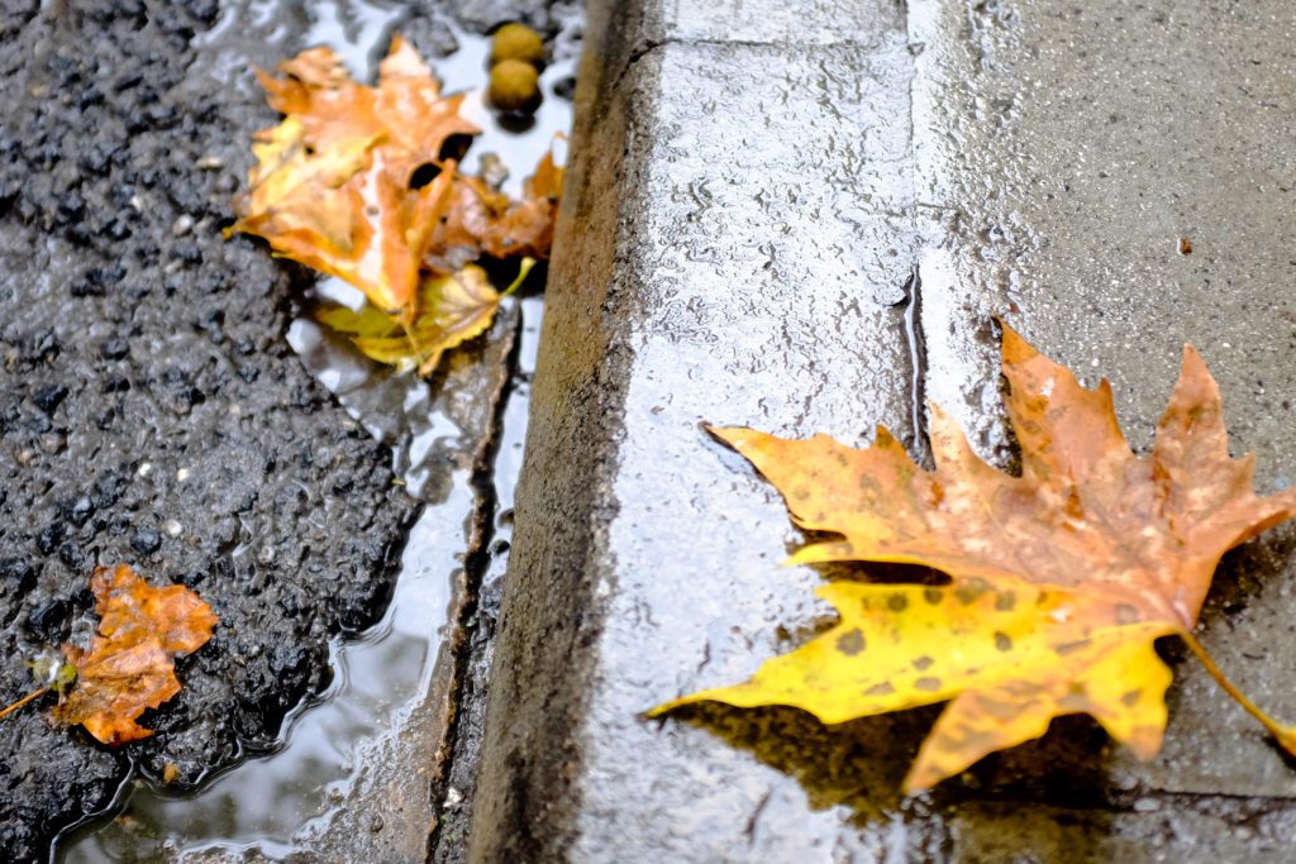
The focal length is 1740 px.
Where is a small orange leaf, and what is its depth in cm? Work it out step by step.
Position in the image: (130, 653)
Endpoints: (90, 733), (168, 586)
Span in the image = sqrt((168 - 90)**2 + (733 - 586)**2) = 166 px
Physical span ~ 5.9 cm
Depth = focal length * physical span / span in the image = 1740 * 5.9 / 166 = 61.8 cm
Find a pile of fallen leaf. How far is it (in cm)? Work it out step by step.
Position in the image: (390, 203)
Endpoints: (261, 72), (489, 324)
Span in the image = sqrt((489 - 261)**2 + (324 - 72)**2) = 340 px
Physical span ~ 13.9 cm
Depth = focal length * physical span / span in the image = 1740 * 13.9 / 340 = 71.1 cm
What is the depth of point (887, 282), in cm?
58.4
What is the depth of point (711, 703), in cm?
51.7
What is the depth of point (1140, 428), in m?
0.559
